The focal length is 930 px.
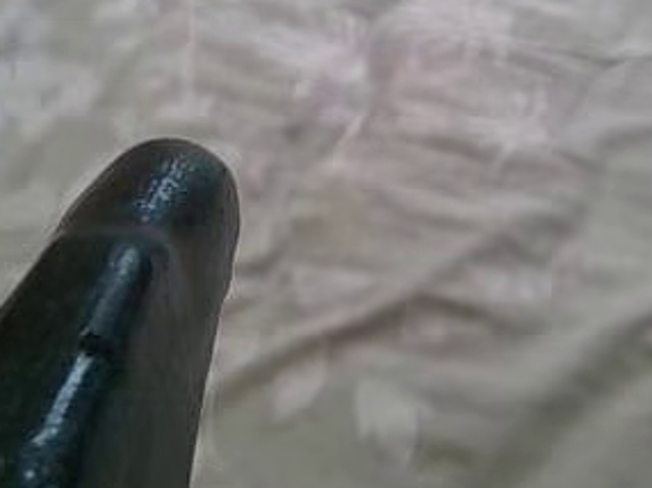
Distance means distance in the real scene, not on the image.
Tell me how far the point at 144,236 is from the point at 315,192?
1.354ft

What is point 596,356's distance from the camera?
437mm

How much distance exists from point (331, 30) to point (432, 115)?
9.3 cm

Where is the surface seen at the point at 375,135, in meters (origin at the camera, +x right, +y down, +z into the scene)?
(0.028, -0.062, 0.523)

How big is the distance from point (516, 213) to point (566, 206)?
0.031m

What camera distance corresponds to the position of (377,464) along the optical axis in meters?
0.399

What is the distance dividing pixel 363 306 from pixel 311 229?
5.4cm

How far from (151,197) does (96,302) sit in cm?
2.2

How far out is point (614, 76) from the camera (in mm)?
573

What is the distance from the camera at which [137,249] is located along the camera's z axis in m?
0.078

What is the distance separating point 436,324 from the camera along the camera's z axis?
445mm

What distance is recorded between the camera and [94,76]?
1.754 ft

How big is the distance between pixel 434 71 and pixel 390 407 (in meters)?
0.235

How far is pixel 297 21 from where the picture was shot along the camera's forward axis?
1.909ft

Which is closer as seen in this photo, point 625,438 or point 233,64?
point 625,438

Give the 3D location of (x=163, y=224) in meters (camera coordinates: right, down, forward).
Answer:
(-0.015, -0.002, 0.086)

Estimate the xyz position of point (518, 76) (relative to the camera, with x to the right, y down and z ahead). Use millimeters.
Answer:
(121, -106, 566)

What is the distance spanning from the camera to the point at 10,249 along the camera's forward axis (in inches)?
17.94

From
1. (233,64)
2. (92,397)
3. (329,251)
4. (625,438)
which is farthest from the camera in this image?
(233,64)

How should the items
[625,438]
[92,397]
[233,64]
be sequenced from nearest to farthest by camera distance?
1. [92,397]
2. [625,438]
3. [233,64]

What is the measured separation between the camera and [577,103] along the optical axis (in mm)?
553

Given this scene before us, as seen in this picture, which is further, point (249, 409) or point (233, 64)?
point (233, 64)

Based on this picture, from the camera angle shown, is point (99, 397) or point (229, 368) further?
point (229, 368)
